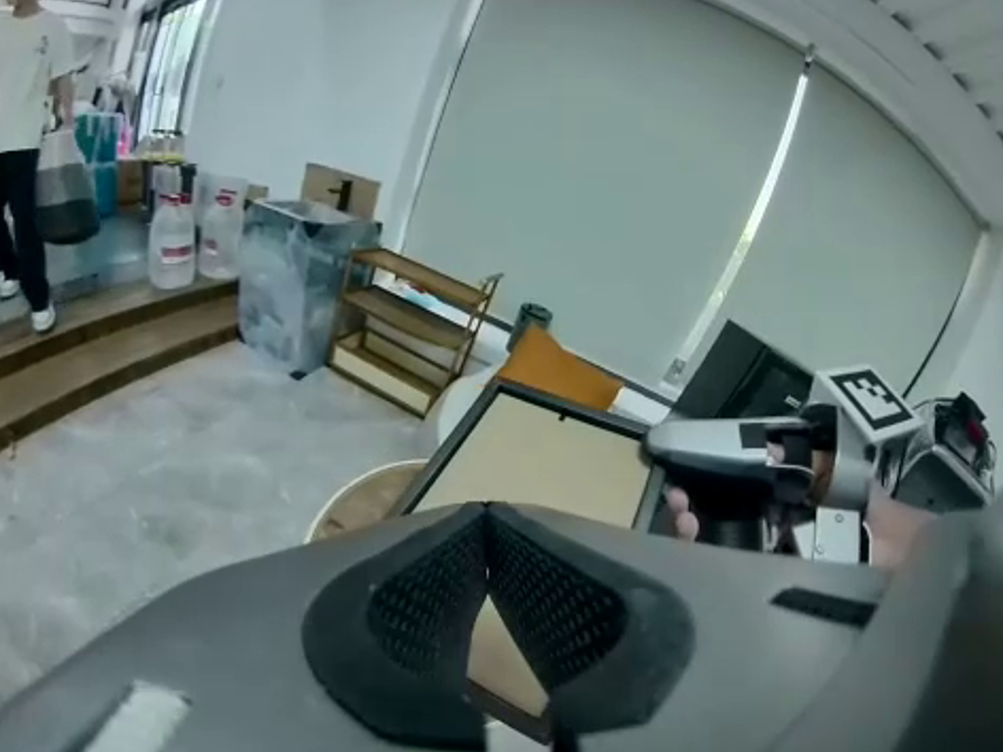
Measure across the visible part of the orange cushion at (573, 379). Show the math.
True size ≈ 51.3 cm
Opposite edges: (515, 350), (614, 399)
Apparent size = sqrt((614 - 515)^2 + (399 - 350)^2) = 110 px
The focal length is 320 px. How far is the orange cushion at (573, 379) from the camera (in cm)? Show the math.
Depth = focal length * true size / apparent size = 320 * 51.3 / 110 = 149.2 cm
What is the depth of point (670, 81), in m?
1.14
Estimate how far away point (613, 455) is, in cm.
19.9
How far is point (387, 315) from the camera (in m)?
1.49
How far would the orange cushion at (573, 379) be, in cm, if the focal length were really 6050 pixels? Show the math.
Depth = focal length * true size / apparent size = 6050 * 51.3 / 110 = 2821.5 cm
